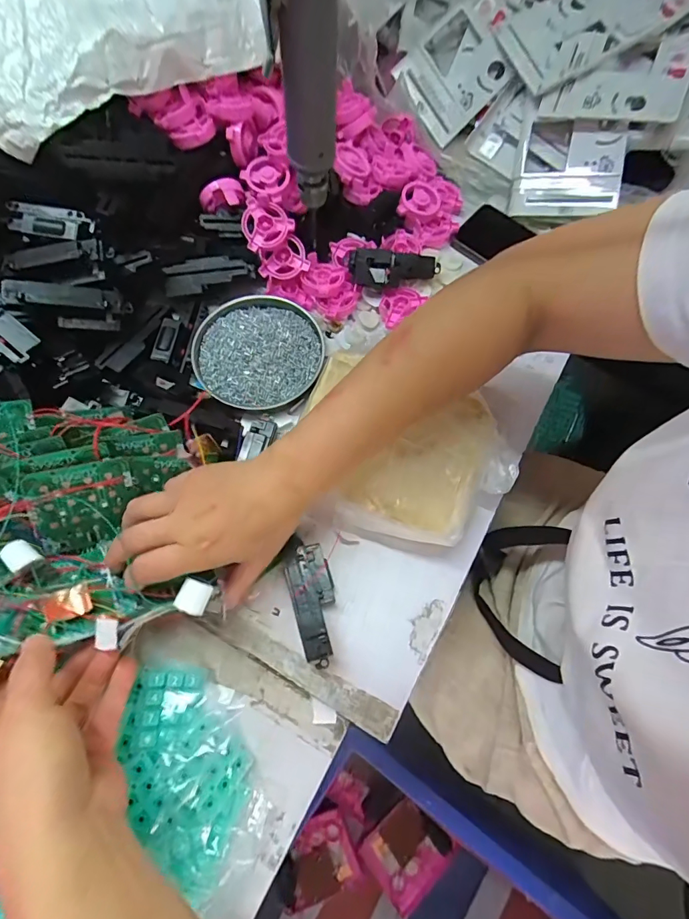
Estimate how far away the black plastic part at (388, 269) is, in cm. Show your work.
Edge pixels: (347, 268), (440, 268)
Physical span ≈ 10.4 cm
Apparent span = 440 - 347 = 93 px
Focal length ≈ 440 px
Depth = focal length × physical span / apparent span = 440 × 10.4 / 93 = 49.2 cm
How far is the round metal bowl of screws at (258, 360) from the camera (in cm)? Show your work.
Edge pixels: (190, 354), (324, 354)
Physical span ≈ 14.2 cm
Apparent span = 324 - 190 = 134 px
Depth = focal length × physical span / apparent span = 440 × 14.2 / 134 = 46.6 cm
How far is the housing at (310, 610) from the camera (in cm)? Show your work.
Edge pixels: (296, 537), (327, 666)
Physical span ≈ 11.5 cm
Apparent span = √((327 - 296)² + (666 - 537)²) = 133 px
Depth = focal length × physical span / apparent span = 440 × 11.5 / 133 = 38.0 cm
